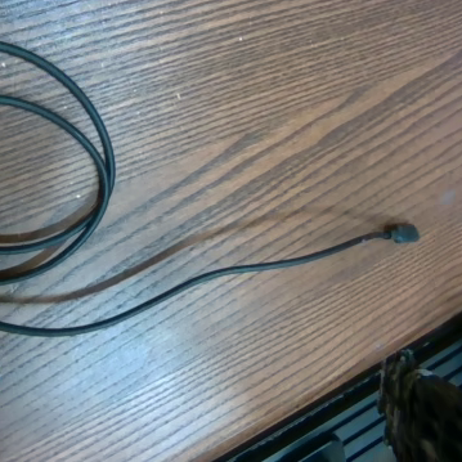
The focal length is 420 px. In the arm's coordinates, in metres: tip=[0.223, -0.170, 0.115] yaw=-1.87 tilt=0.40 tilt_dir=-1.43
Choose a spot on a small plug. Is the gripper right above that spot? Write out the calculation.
Small plug: at (403, 232)
Where the gripper would land: (97, 230)
Error right in the picture ≈ 0.202 m
Error up in the picture ≈ -0.019 m
Picture right, in the arm's axes = (cos(yaw), sin(yaw)) = (cos(-1.87), sin(-1.87)) = (-0.295, -0.956)
Picture up, in the arm's axes = (-sin(yaw), cos(yaw)) = (0.956, -0.295)
Move = error right × picture right + error up × picture up = 0.202 × (-0.295, -0.956) + (-0.019) × (0.956, -0.295) = (-0.078, -0.188) m
Target = tip + move = (0.223, -0.170) + (-0.078, -0.188) = (0.145, -0.358) m
Length of the move = √((-0.078)² + (-0.188)²) = 0.204 m
Lined up (within 0.02 m)? 0.204 ≥ 0.02, so no
